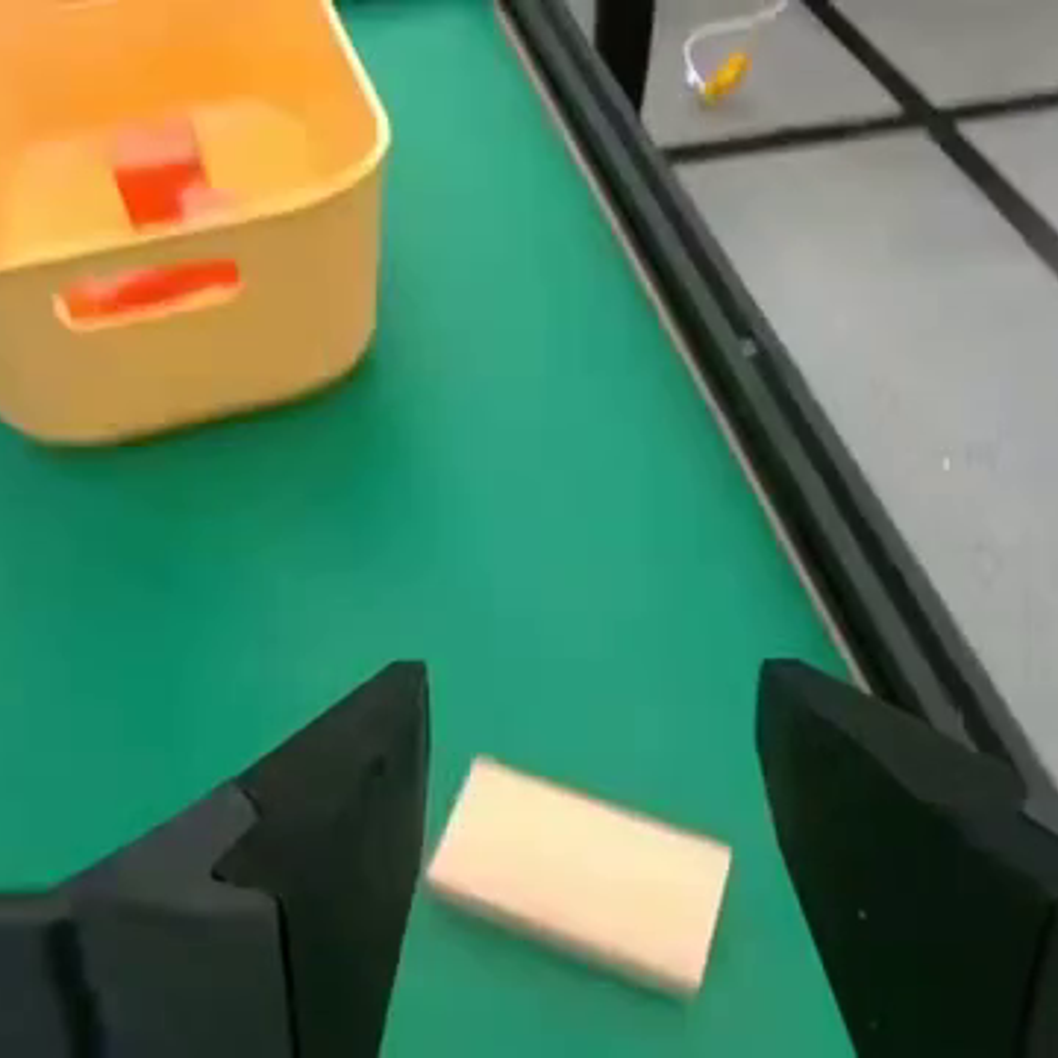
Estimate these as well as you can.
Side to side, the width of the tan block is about 33 millimetres.
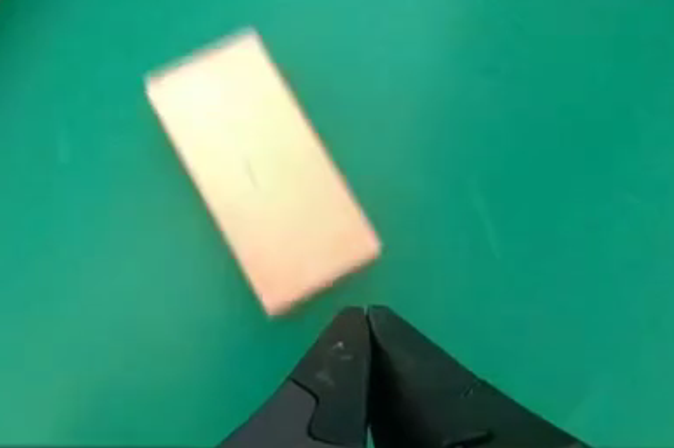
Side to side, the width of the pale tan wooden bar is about 29 millimetres.
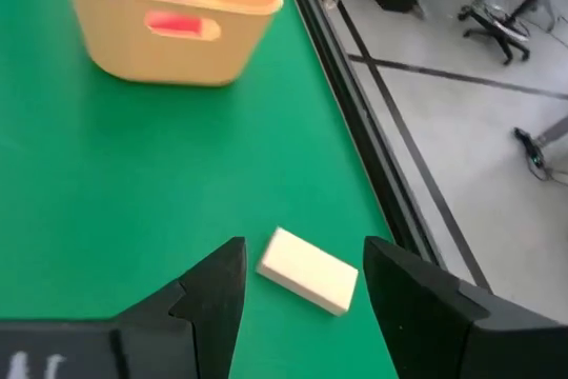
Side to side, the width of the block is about 32 millimetres.
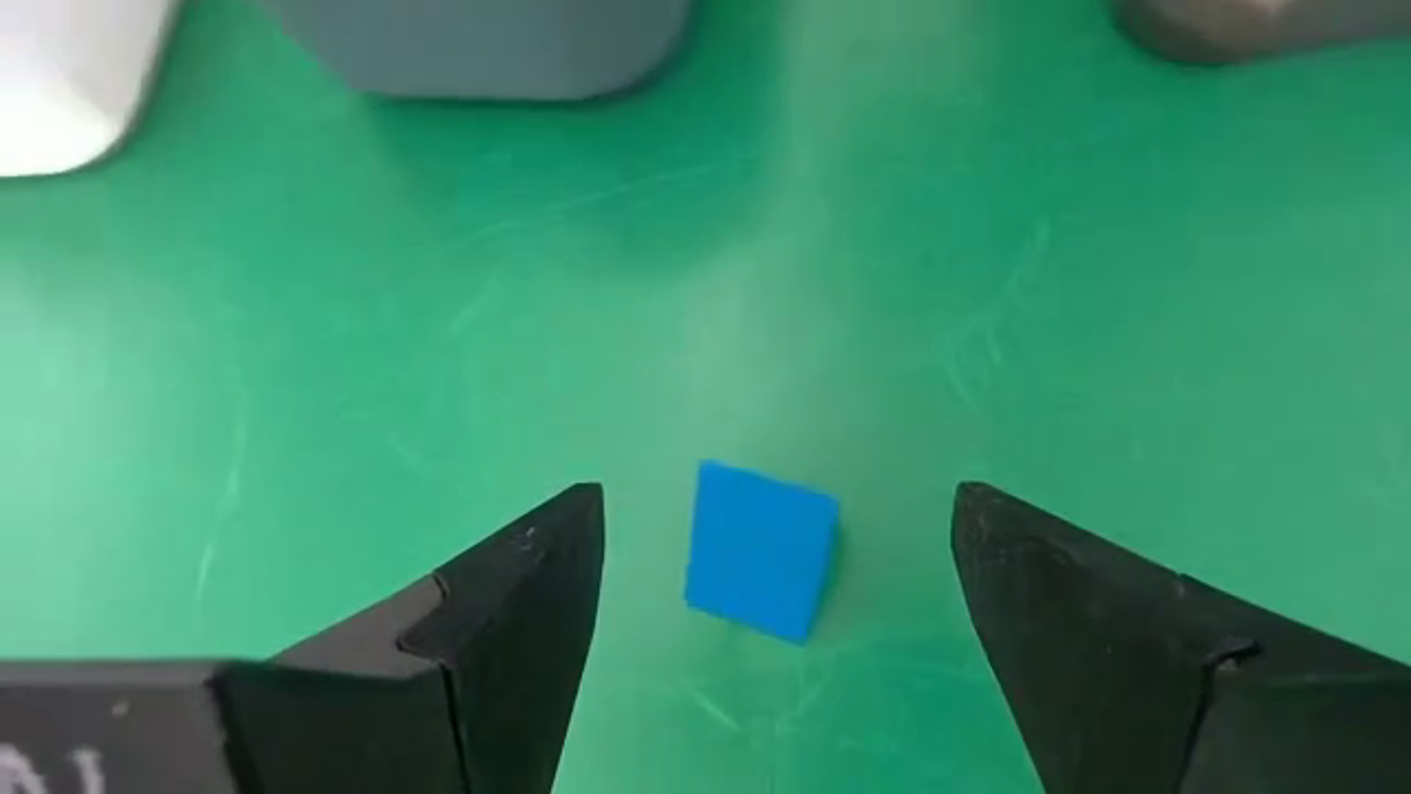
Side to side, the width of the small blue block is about 31 millimetres.
